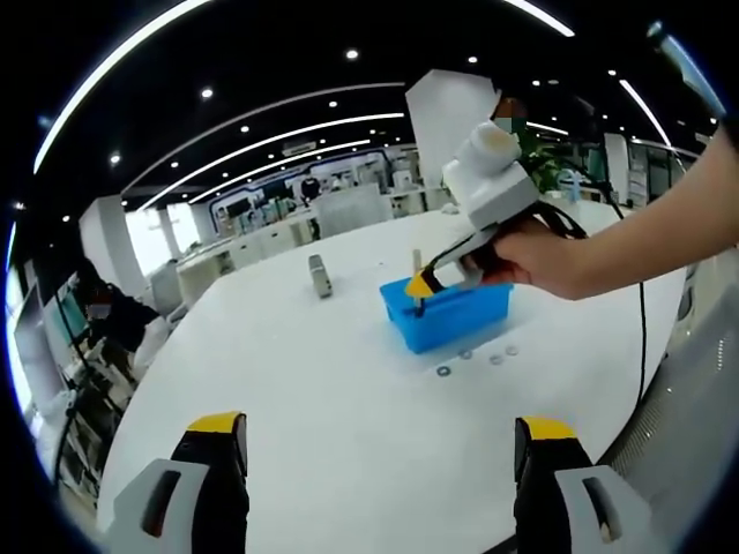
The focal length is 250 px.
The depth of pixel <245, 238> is 229.0 cm.
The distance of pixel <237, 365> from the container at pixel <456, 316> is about 36.5 cm.
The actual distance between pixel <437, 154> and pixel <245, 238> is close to 258.1 cm.
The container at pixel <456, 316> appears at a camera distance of 30.0 cm.
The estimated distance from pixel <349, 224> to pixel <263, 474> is 163.0 cm.
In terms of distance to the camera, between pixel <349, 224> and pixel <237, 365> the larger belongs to pixel <349, 224>.
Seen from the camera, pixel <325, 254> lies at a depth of 83.6 cm.
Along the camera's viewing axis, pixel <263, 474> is 18.2 cm out.
